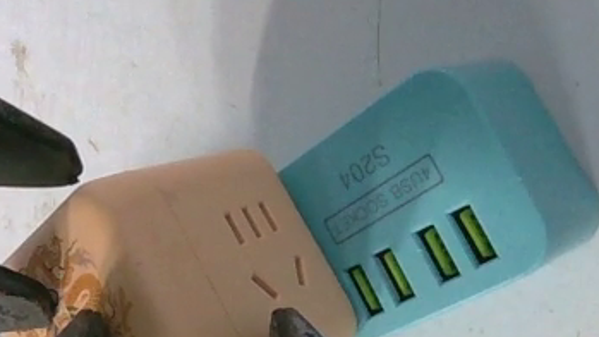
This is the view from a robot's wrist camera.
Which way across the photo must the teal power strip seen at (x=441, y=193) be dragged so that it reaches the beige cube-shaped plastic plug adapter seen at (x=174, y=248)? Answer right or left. Left.
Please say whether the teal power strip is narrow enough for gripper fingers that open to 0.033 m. No.
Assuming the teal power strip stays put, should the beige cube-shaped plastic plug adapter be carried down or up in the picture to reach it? Up.
